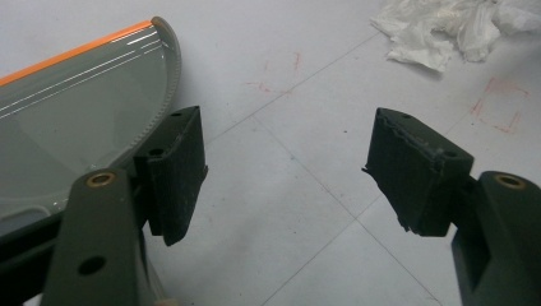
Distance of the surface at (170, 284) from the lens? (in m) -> Approximately 0.137 metres.
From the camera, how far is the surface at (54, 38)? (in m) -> Approximately 0.231 metres.
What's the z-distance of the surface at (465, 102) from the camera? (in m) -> Approximately 0.189 metres.
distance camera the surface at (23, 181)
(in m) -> Approximately 0.167 metres.
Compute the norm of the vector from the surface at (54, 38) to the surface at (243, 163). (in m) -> Approximately 0.204 metres.
